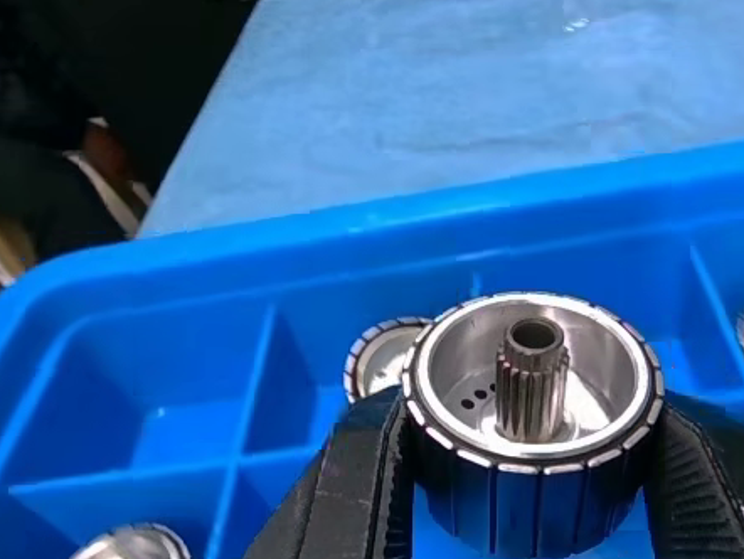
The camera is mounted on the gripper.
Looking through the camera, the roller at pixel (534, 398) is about 8.3 centimetres away.
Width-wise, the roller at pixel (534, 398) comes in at 3.0 centimetres.
